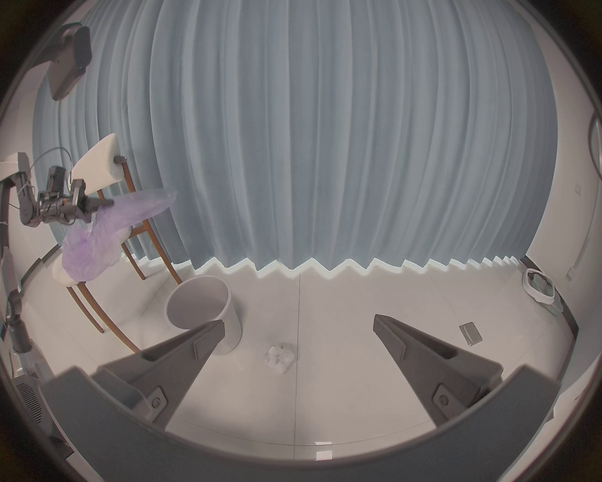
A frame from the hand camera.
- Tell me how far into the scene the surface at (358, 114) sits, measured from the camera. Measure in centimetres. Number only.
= 46.1
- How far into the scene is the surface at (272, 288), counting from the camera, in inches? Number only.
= 29.5
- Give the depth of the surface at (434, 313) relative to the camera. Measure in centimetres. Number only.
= 55.3
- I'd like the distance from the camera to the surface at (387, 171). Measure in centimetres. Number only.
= 55.3
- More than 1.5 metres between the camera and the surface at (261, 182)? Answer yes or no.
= No
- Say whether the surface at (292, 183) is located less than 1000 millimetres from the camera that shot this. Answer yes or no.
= Yes
